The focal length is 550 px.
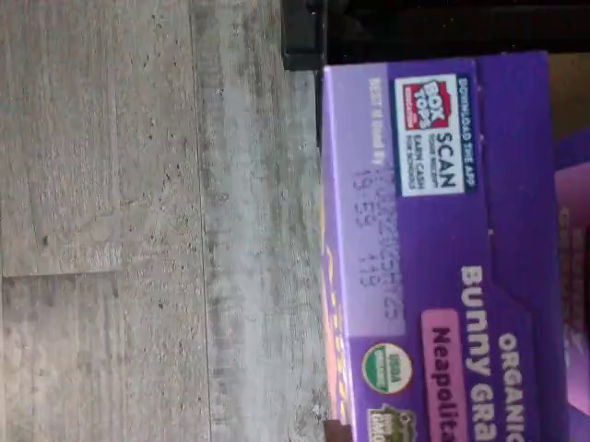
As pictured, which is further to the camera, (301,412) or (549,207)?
(301,412)

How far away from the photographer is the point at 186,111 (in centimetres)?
39.4

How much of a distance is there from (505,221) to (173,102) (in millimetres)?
323

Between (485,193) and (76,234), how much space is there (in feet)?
1.113

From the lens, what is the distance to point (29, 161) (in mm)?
394

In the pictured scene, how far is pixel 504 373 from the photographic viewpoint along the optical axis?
0.114 meters

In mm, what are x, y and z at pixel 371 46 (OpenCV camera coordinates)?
(36, -95, 287)

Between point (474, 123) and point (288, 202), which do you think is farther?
point (288, 202)

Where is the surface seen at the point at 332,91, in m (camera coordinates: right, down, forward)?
(0.006, -0.028, 0.114)

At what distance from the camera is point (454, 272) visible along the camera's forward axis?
0.114 meters

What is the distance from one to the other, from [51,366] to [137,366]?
0.197 feet

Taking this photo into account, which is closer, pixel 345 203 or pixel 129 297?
pixel 345 203

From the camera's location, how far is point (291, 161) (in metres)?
0.393

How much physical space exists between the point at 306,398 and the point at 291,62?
0.230 metres

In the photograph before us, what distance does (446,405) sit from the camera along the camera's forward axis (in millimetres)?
114

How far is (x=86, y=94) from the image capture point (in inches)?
15.56

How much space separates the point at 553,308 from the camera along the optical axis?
11.4cm
